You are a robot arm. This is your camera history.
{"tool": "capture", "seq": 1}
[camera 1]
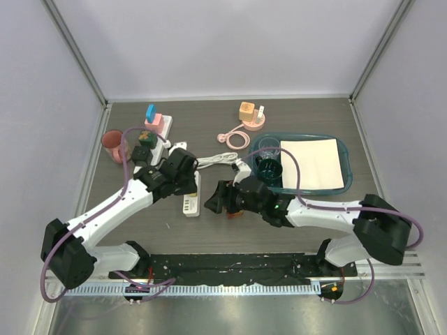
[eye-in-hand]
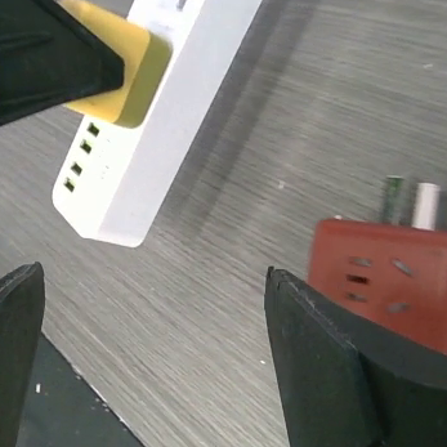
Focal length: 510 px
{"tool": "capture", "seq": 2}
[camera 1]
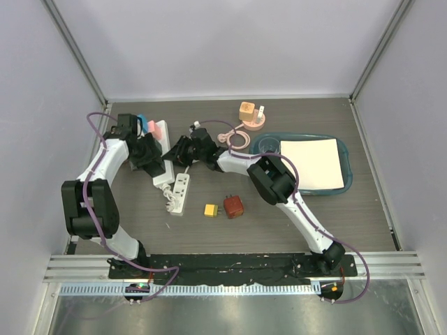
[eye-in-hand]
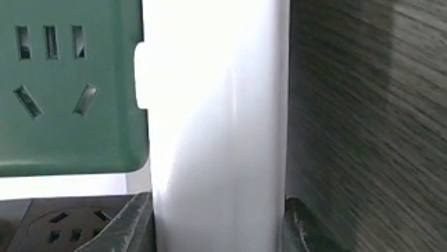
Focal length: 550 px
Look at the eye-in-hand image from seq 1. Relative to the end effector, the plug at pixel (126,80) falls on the left.
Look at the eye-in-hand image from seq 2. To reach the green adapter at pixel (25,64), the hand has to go left.
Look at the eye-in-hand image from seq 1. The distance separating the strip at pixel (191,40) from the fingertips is 116 millimeters.
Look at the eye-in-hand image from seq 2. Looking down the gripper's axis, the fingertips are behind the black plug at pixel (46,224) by 6 millimeters.
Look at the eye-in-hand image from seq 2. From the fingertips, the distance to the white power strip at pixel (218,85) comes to 49 millimeters.
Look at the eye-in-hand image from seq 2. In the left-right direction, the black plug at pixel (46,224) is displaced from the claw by 56 millimeters left.
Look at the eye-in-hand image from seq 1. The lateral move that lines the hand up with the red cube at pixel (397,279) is 82 millimeters right.
